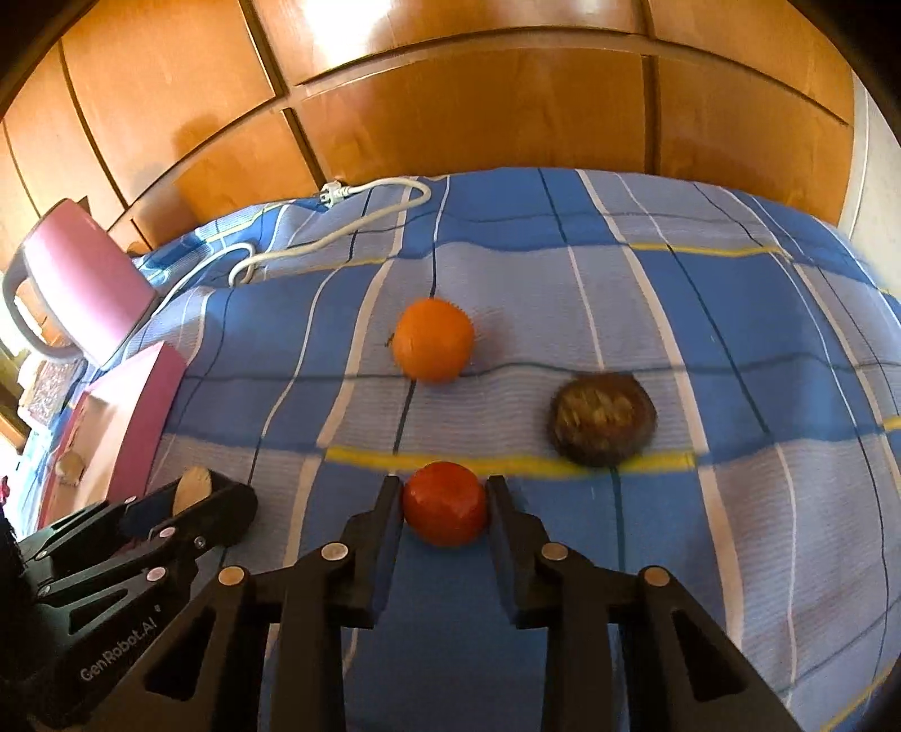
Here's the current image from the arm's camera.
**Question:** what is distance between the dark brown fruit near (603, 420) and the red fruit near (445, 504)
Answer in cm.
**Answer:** 6.3

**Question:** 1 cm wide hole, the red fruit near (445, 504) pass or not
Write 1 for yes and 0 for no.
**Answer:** 0

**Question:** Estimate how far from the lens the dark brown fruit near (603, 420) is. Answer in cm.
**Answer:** 11.5

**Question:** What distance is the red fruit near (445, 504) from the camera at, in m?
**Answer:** 0.102

